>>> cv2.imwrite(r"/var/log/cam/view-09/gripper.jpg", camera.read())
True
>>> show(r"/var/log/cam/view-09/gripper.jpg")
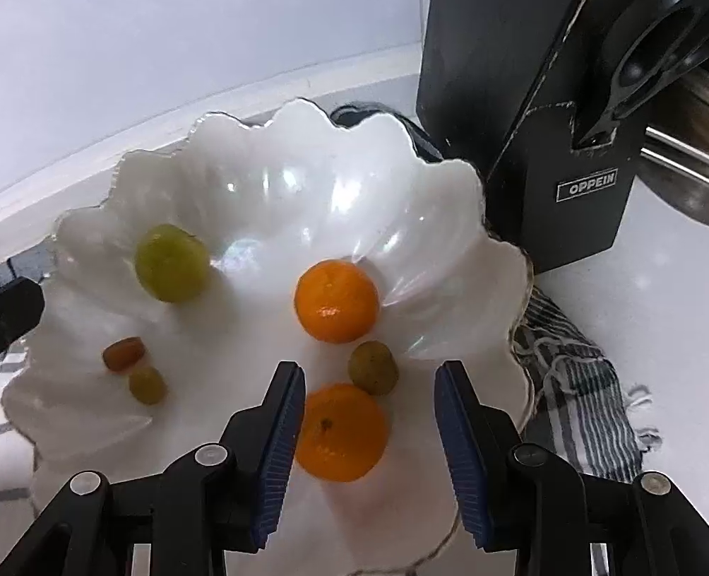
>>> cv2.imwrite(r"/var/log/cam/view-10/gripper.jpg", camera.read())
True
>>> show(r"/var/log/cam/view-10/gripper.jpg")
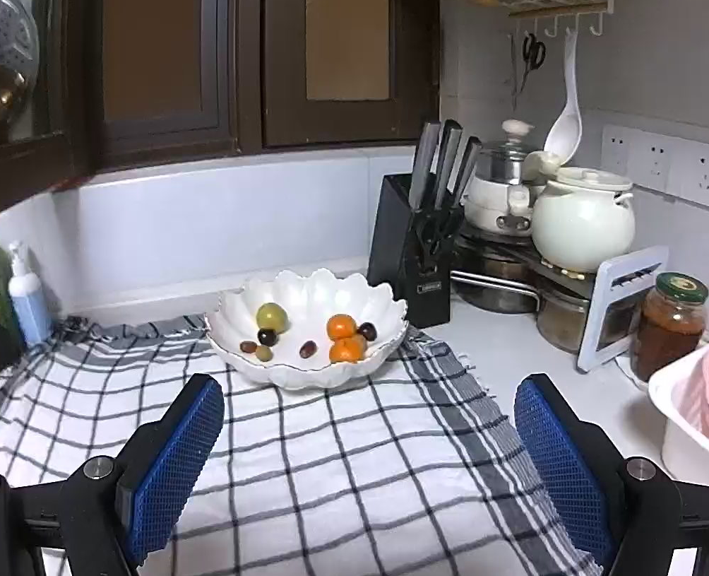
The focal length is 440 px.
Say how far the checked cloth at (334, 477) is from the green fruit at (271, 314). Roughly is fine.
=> Approx. 0.29 meters.
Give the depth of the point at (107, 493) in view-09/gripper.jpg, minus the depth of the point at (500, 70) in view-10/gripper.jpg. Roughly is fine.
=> -0.68 meters.
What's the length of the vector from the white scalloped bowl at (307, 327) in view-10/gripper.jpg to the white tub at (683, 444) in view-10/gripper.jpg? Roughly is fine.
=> Approx. 0.54 meters.
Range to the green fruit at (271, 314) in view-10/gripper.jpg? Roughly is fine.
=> Approx. 0.64 meters.
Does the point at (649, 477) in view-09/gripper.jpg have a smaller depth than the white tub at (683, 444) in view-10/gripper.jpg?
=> Yes.
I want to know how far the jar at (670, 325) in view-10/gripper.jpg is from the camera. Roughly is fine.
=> Approx. 0.46 meters.
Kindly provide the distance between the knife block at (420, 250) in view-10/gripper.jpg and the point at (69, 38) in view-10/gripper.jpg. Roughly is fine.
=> Approx. 0.64 meters.
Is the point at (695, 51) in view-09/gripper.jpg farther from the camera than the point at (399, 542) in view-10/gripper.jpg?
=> No.
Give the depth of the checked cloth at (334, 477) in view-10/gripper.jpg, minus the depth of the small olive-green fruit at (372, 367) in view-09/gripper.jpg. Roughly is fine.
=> 0.21 meters.
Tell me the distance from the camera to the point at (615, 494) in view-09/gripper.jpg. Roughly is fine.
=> Approx. 0.07 meters.
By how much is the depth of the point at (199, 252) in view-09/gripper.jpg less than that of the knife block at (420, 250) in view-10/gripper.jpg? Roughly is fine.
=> 0.38 meters.
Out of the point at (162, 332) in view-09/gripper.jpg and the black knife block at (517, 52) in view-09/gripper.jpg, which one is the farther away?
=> The point at (162, 332) in view-09/gripper.jpg.
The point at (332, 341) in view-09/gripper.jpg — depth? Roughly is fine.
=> Approx. 0.23 meters.
